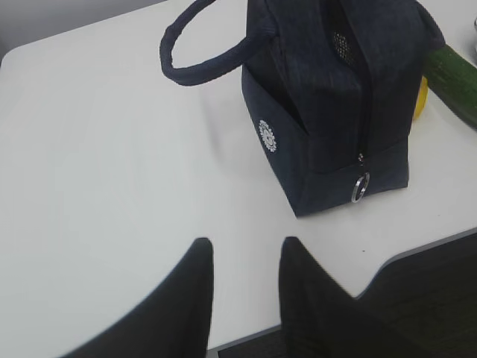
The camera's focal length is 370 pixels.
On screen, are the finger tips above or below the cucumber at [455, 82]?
below
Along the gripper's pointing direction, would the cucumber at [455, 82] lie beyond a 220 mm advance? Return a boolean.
true
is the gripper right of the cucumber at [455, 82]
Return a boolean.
false
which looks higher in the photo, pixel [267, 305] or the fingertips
the fingertips
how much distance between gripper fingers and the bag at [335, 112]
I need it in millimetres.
187
